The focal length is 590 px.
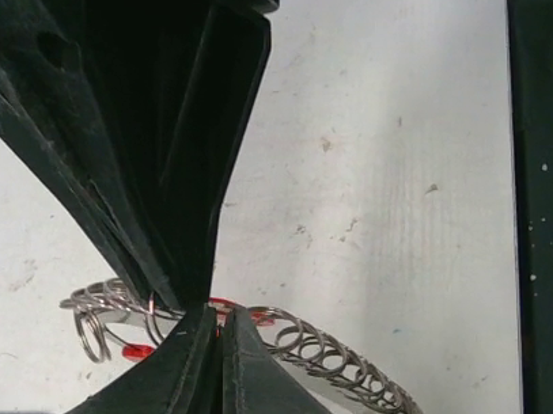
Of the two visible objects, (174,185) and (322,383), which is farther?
(322,383)

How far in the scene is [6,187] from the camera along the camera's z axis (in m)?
0.445

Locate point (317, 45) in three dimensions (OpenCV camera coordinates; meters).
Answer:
(0.026, -0.105, 0.393)

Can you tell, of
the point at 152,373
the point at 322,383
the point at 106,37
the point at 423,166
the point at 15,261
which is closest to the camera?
the point at 152,373

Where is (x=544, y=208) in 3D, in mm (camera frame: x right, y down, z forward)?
(122, 1, 277)

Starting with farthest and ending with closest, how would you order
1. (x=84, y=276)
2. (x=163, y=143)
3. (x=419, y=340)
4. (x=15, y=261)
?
(x=15, y=261) > (x=84, y=276) > (x=419, y=340) > (x=163, y=143)

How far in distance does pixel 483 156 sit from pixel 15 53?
24.4 cm

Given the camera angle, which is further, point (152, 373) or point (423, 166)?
point (423, 166)

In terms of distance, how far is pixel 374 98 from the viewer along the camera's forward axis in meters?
0.350

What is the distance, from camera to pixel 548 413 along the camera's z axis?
9.06 inches

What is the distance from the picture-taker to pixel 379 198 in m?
0.312

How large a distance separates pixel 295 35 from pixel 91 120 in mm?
306

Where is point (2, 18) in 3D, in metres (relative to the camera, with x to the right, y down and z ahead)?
(-0.049, -0.034, 0.104)

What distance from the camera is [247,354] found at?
104 millimetres

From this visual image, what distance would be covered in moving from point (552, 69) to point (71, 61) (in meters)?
0.274

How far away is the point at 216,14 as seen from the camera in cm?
14.0

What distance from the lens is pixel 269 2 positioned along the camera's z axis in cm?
15.3

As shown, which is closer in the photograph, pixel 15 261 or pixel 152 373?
pixel 152 373

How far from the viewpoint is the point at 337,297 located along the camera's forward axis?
0.290 metres

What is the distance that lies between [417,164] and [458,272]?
0.217 ft

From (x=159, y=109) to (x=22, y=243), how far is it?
31.0 centimetres

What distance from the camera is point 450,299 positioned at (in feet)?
0.883

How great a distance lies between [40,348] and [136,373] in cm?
28.8
